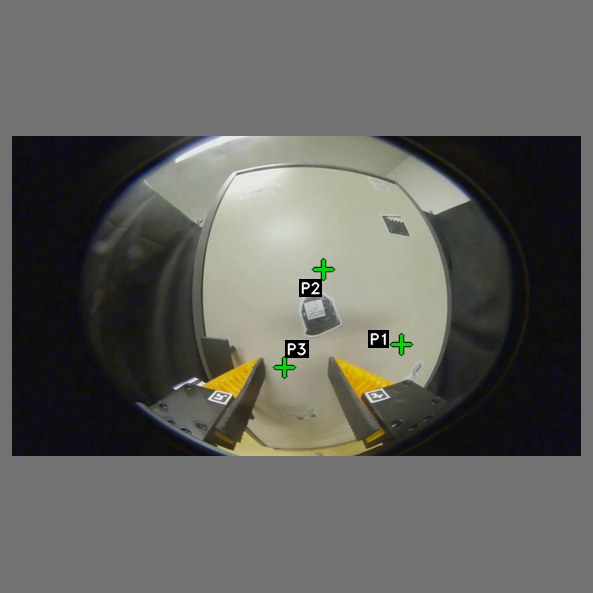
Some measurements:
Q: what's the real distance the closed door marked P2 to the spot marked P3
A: approx 12.9 centimeters
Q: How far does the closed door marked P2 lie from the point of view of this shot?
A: Maybe 14.7 centimeters.
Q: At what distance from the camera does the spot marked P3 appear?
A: Close to 14.5 centimeters.
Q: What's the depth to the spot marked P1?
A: 13.2 centimeters, roughly.
